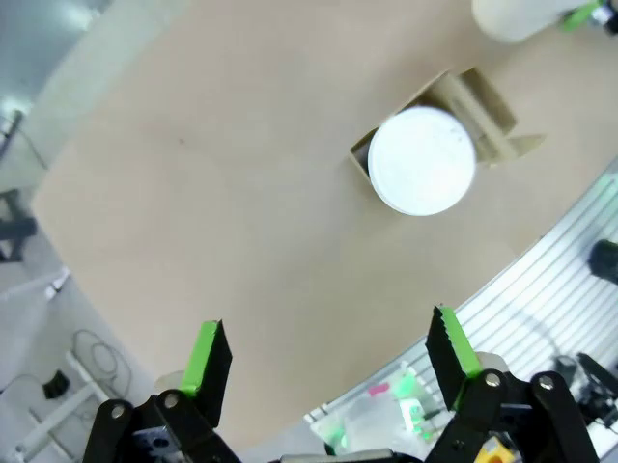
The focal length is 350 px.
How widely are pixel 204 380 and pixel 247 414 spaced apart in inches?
19.28

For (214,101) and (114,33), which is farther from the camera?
(114,33)

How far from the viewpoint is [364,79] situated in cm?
43.0

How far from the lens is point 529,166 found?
1.380 feet

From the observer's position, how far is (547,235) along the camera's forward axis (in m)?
0.559

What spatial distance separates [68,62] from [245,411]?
1861 mm

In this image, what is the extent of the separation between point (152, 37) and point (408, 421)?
168.1cm

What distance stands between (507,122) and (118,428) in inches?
18.15

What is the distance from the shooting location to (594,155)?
1.323 feet

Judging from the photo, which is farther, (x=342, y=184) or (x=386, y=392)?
(x=386, y=392)

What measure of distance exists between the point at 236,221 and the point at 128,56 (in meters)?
1.378

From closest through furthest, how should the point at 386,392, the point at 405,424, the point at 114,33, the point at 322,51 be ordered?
the point at 322,51, the point at 405,424, the point at 386,392, the point at 114,33

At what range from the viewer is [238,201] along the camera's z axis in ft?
1.550

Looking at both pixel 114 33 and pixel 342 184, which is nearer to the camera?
pixel 342 184

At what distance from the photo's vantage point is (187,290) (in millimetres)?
501

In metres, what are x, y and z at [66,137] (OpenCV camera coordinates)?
(-1.221, -0.499, 1.419)

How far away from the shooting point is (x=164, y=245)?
0.495 m

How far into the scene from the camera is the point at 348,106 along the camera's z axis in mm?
438

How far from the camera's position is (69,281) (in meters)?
1.529

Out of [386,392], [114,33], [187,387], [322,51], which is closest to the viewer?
[187,387]

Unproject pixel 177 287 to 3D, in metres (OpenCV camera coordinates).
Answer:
(-0.199, 0.078, 0.503)

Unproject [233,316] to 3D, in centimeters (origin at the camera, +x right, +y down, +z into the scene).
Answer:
(-11.1, 11.8, 49.9)

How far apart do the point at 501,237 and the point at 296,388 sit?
1.234 feet
